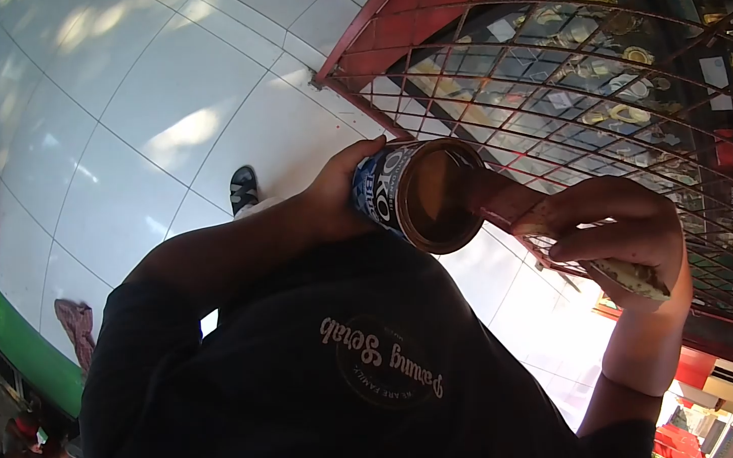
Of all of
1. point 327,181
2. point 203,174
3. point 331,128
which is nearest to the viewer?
point 327,181

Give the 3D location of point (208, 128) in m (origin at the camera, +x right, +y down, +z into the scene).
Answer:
(-0.672, -0.413, 1.135)

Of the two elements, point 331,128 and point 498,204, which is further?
point 331,128

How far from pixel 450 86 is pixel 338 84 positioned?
0.479 metres

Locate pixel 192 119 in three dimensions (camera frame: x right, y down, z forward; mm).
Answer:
(-715, -434, 1066)

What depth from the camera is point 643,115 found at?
55.7 cm

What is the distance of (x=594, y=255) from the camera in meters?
0.147

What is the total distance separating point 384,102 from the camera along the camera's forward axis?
129.8 centimetres

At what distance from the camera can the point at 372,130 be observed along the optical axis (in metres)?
1.329

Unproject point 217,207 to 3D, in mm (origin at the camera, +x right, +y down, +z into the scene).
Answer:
(-611, -84, 1165)

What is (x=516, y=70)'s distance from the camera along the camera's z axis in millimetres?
970

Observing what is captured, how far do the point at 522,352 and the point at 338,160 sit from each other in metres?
2.249

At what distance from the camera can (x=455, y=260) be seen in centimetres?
180.6

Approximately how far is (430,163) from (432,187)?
0.081 ft

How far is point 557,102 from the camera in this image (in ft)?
2.560

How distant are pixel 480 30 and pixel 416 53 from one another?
0.308 meters

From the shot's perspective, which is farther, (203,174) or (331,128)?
(331,128)

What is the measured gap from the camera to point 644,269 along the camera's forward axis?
129mm

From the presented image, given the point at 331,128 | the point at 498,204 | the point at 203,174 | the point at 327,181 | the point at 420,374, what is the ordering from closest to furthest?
the point at 420,374 < the point at 498,204 < the point at 327,181 < the point at 203,174 < the point at 331,128

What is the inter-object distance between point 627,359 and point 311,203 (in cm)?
38.2

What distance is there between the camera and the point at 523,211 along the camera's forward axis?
0.661 feet

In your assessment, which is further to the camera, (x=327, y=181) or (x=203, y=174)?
(x=203, y=174)

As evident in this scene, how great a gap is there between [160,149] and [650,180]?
6.026 feet
